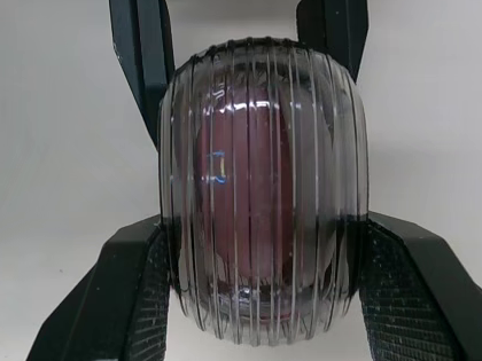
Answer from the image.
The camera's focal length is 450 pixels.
1. Actual length of the pink soap bar, please. Measure in m. No need to be exact. Tell me briefly.
close to 0.04 m
2. In this image, is the pink soap bar narrower than 0.027 m?
Yep
3. What's the camera depth reading for the pink soap bar? Measure in m. No need to be exact. Tell me briefly.
It's roughly 0.08 m from the lens.
